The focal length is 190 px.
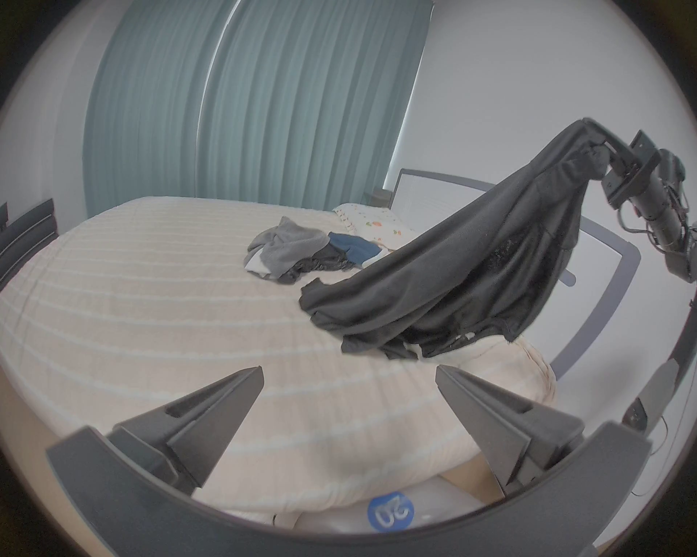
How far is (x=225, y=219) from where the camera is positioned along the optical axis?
2.622 ft

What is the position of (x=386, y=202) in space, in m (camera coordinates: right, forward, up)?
(0.322, 1.480, 0.634)

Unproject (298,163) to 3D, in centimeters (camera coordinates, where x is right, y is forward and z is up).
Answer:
(-41.0, 139.8, 96.7)

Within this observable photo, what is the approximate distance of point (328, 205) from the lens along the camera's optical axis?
5.547ft

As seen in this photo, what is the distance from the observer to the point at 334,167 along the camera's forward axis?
1.51 metres

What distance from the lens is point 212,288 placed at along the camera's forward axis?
401mm

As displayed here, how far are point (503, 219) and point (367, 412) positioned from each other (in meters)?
0.33

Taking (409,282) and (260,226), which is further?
(260,226)

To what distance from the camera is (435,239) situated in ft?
0.78

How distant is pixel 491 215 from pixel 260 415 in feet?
1.29

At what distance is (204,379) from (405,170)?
1.55 meters

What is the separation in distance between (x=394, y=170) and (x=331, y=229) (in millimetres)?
954

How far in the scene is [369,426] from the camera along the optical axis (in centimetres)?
23.4

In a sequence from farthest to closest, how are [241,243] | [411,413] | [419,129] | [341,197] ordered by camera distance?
[341,197] > [419,129] > [241,243] > [411,413]

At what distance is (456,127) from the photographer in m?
0.79

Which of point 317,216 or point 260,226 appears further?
point 317,216

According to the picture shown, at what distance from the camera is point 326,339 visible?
14.50 inches

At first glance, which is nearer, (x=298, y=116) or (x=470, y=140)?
(x=470, y=140)

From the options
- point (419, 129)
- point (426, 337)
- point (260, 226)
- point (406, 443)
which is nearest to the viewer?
point (406, 443)

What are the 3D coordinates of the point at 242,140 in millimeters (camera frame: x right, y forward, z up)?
(-849, 1183, 1115)

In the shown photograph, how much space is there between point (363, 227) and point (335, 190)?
931 mm

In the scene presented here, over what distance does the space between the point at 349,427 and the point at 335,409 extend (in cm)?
3.4

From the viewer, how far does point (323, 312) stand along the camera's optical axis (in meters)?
0.37
